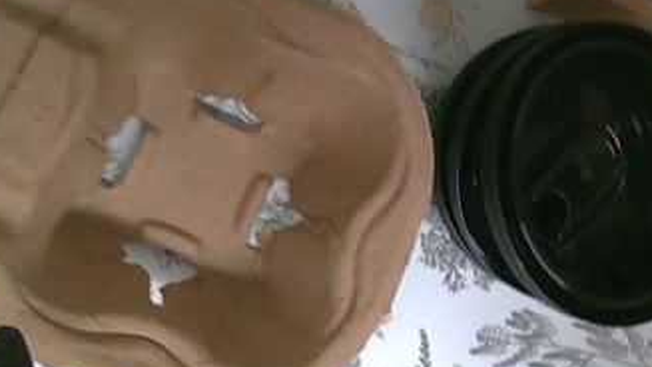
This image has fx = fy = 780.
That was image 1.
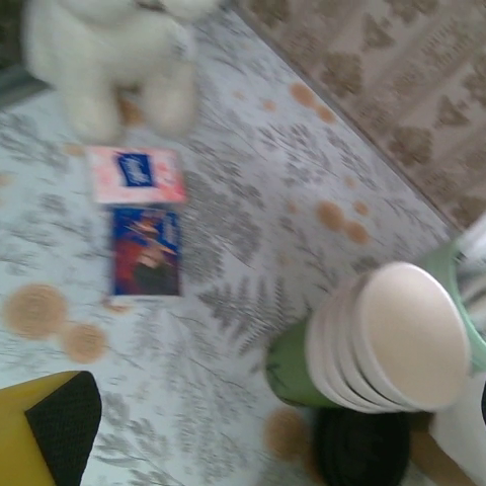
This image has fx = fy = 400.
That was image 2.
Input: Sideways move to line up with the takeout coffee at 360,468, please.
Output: 0.064 metres right
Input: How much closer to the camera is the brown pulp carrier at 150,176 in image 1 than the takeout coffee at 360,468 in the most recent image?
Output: 0.104 metres
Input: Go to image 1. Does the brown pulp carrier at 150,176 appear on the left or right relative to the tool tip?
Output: Left
